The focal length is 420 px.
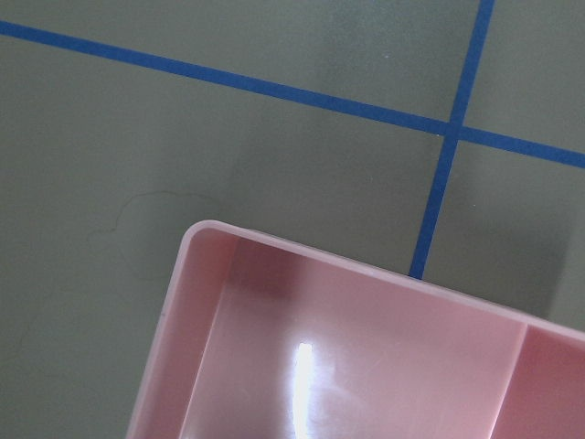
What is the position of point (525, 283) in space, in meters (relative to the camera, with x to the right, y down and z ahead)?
(0.169, 0.047, 0.307)

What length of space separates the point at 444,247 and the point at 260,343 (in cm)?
15.5

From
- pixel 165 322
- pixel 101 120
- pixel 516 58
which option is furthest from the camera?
pixel 101 120

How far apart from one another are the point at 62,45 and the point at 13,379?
268 mm

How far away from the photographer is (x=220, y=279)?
30.6 cm

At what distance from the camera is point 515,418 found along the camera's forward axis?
0.959ft

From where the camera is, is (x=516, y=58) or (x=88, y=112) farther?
(x=88, y=112)

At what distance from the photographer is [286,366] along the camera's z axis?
319 millimetres

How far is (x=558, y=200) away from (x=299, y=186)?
0.612 feet

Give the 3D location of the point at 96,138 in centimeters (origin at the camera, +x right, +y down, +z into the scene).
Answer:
(-15.2, -6.1, 32.5)

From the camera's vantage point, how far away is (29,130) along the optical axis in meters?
0.329

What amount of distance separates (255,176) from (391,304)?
0.454 feet

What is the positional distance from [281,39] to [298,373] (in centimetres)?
24.9

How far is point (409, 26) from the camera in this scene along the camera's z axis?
30.5 centimetres

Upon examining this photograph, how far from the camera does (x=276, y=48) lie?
0.313 m

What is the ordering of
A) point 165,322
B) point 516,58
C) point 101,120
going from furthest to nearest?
1. point 101,120
2. point 516,58
3. point 165,322

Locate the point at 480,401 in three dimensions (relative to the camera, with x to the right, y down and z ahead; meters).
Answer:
(0.137, 0.135, 0.310)

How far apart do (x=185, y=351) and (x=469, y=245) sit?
0.212 metres

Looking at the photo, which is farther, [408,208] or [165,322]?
[408,208]

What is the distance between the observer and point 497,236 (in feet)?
1.009

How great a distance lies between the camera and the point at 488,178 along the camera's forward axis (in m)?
0.306

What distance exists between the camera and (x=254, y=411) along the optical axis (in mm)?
322
